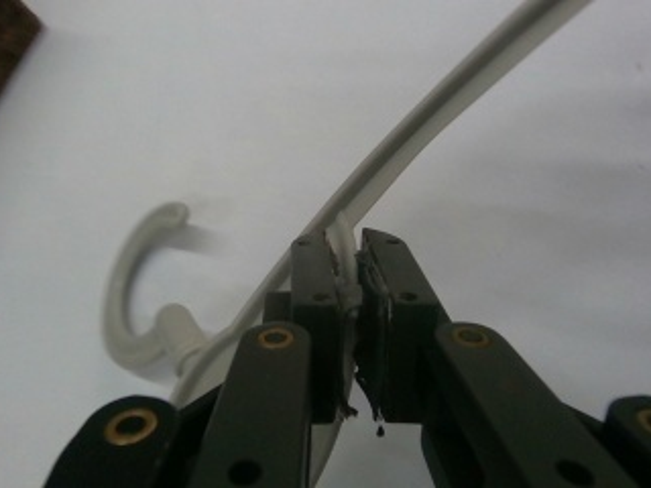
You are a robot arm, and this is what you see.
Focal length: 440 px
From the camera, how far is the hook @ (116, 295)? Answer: 7.2 inches
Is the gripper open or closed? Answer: Nearly closed
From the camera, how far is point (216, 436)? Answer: 2.0 inches
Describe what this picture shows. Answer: A dark gripper with worn fingertips is at a white plastic object that looks like a clothes hanger, with a curved hook, on a plain white surface.
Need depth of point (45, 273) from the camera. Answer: 7.8 inches
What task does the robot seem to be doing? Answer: It seems to be gripping or handling a white plastic clothes hanger on a white surface.
